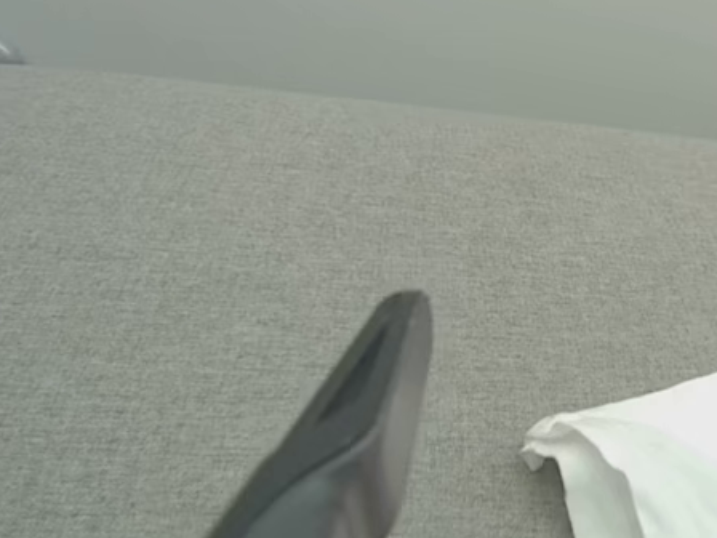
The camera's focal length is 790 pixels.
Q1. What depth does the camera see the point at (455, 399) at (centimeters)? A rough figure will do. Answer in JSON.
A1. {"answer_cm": 25}

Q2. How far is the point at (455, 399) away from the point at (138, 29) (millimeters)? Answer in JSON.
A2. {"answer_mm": 515}

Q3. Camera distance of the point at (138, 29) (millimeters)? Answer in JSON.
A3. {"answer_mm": 666}

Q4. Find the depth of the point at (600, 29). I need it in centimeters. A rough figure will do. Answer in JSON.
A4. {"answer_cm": 60}

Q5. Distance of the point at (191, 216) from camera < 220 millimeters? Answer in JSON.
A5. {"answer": false}

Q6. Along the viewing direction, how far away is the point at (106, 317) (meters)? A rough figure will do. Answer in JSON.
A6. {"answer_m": 0.28}

